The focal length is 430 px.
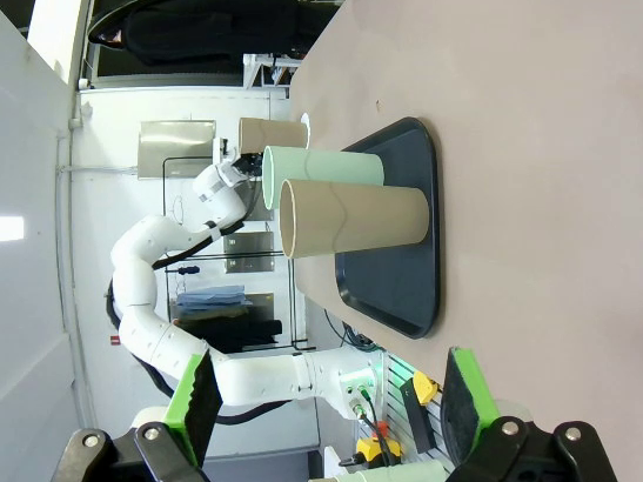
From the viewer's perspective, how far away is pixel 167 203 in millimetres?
4100

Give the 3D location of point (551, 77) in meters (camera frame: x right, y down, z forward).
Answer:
(0.177, -0.126, 0.278)

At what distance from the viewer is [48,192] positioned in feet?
10.813

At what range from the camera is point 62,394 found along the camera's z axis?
328.0cm

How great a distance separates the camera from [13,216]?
256.7 centimetres

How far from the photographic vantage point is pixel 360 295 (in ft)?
2.223

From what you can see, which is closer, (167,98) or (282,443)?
(167,98)

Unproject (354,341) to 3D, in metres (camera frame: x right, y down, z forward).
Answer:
(0.080, 0.244, 1.015)

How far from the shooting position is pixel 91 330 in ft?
12.617

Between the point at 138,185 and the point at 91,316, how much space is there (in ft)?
4.672

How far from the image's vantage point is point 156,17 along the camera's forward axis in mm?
2007

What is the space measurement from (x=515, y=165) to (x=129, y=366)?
4381 mm

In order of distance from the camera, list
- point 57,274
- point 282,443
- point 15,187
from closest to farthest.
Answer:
1. point 15,187
2. point 57,274
3. point 282,443

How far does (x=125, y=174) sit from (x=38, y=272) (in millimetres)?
1385

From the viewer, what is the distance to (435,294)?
17.69 inches

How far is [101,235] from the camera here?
390.4 cm

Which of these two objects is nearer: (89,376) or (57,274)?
(57,274)

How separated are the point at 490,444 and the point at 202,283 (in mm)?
4194

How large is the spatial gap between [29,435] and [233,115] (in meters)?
3.568

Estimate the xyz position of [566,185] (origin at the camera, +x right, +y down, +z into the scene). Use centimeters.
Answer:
(18.1, -4.2, 27.9)

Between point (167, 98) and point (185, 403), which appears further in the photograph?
point (167, 98)

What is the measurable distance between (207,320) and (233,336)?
12.06 inches

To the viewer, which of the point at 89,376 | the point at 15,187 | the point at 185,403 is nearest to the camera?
the point at 185,403
